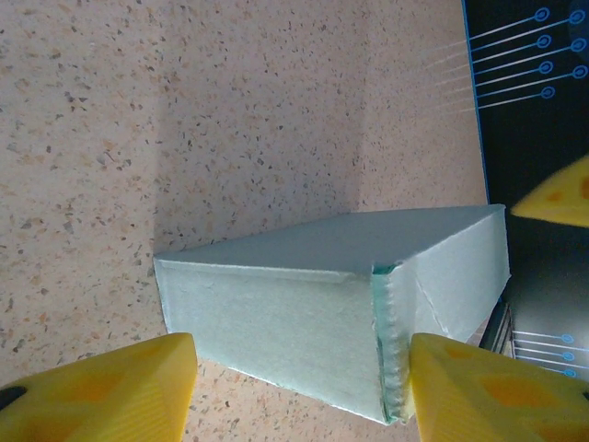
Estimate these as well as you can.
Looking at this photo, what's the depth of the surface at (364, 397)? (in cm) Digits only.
9.5

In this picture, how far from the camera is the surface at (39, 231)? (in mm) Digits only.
118

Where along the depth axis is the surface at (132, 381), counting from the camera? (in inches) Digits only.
2.6

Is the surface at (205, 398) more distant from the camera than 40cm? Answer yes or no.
no

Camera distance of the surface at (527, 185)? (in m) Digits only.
0.594

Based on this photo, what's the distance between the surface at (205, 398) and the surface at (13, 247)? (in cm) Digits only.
10.2

